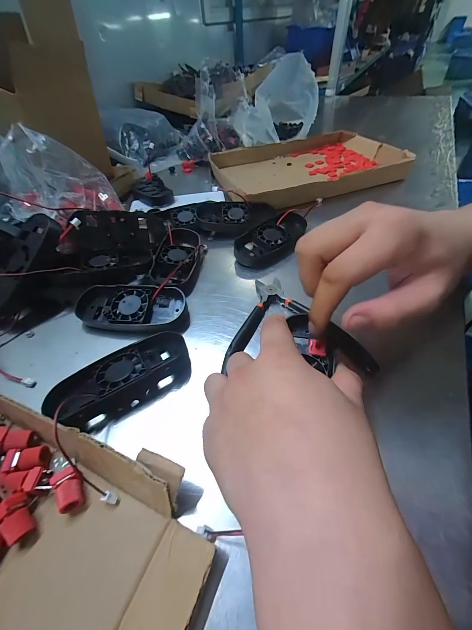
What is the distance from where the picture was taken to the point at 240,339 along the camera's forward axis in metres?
0.248

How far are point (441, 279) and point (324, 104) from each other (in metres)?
1.194

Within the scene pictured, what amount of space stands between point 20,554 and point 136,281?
25.5cm

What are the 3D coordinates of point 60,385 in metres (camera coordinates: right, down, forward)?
(-0.145, 0.058, 0.221)

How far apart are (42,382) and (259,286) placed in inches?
8.91

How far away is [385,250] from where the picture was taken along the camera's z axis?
0.159 meters

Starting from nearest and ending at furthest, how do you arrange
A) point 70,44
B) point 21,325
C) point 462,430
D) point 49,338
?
1. point 462,430
2. point 49,338
3. point 21,325
4. point 70,44

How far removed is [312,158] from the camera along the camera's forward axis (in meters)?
0.572

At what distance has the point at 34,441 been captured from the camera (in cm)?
20.2

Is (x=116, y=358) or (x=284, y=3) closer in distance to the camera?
(x=116, y=358)

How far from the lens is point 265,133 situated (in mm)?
689

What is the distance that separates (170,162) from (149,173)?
0.080m

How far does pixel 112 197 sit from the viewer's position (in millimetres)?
360

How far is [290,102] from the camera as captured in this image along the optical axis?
70.8 centimetres

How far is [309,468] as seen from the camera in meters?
0.116

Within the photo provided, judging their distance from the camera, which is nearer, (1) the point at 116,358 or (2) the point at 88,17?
(1) the point at 116,358

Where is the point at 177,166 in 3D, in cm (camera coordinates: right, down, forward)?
(-13.2, -33.7, 60.6)

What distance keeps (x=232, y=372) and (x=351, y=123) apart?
4.178 feet

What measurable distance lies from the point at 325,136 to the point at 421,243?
56.3 centimetres

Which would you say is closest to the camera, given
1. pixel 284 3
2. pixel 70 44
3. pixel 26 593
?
pixel 26 593

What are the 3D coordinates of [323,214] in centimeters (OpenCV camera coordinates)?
(13.7, -15.6, 41.8)

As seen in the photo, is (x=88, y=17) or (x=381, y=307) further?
(x=88, y=17)

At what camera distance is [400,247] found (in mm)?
158
